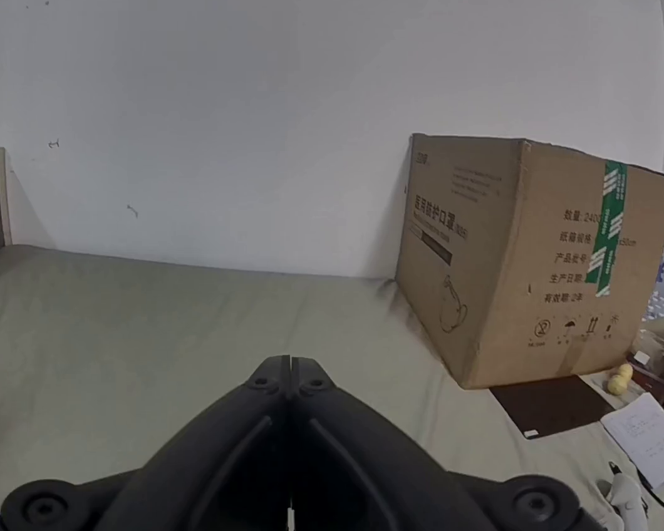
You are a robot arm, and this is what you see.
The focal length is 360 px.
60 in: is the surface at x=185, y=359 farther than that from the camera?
Nope.
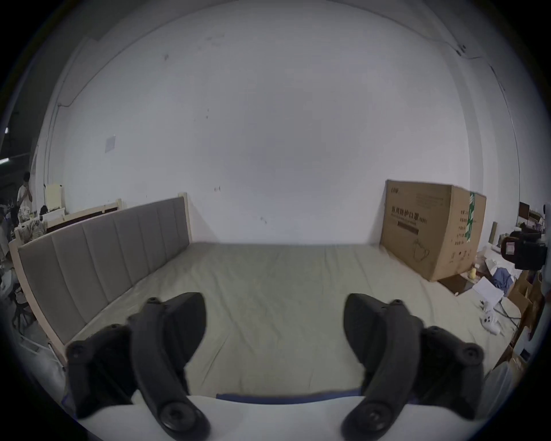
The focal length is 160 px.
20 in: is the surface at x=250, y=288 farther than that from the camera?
Yep.
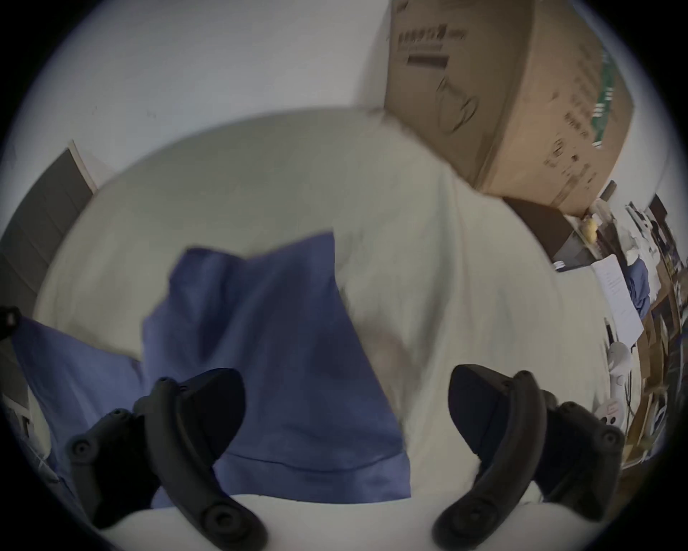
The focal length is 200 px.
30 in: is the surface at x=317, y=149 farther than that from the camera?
Nope.
